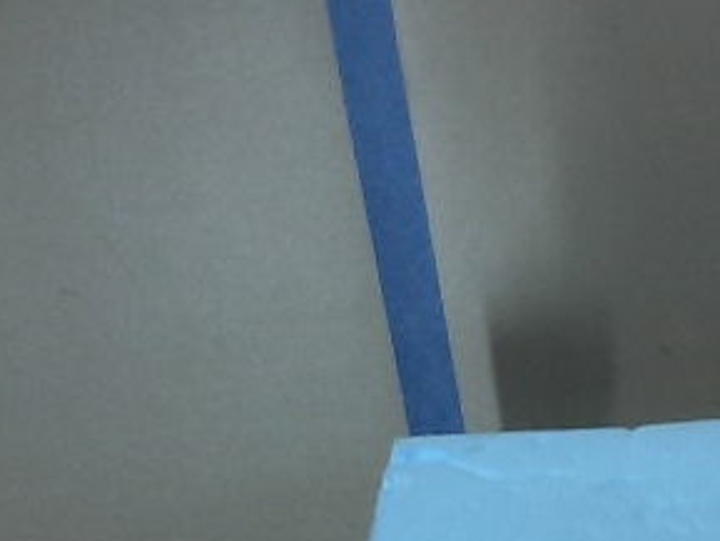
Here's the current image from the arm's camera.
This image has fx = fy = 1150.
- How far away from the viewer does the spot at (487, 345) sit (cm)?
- It's 19.6 centimetres away.
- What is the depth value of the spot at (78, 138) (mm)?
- 199 millimetres or so.
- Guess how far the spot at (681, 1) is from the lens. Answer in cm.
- I'd say 17.0 centimetres.
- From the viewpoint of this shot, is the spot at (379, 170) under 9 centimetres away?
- Nope
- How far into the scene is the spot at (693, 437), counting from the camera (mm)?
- Approximately 149 millimetres.
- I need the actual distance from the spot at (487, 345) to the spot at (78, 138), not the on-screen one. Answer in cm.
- I'd say 7.5 centimetres.
